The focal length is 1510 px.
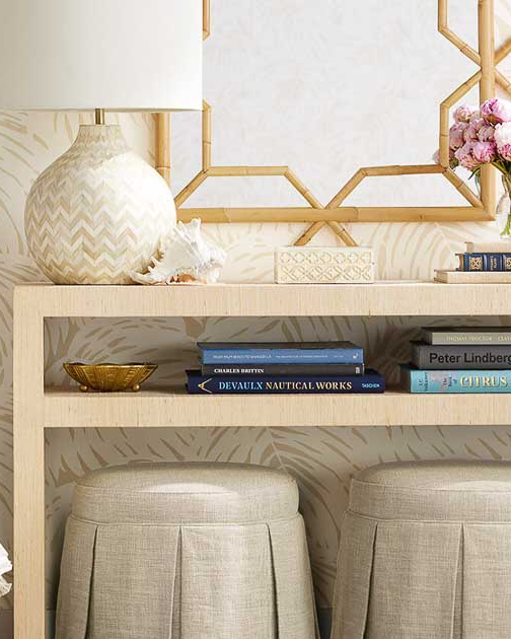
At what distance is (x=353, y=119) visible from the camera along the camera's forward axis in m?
3.52

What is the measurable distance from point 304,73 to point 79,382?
0.89 m

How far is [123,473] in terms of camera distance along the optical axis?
3127 millimetres

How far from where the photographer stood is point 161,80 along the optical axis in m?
3.12

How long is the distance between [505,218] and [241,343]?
712 millimetres

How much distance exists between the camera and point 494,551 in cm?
310

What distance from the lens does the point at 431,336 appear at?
3257mm

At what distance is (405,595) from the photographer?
10.2 ft

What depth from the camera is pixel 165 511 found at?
120 inches

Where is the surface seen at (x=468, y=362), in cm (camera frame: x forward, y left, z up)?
(323, -44, -9)

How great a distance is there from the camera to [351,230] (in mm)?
3557

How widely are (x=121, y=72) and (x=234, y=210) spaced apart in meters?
0.54

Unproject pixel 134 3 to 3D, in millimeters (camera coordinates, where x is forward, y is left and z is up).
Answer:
(3075, 249, 652)

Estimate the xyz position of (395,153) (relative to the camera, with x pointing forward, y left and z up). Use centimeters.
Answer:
(354, -33, 39)

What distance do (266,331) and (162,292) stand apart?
47cm

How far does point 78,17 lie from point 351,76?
29.1 inches

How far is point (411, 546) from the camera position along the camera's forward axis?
10.2ft

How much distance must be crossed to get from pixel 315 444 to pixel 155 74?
3.16ft
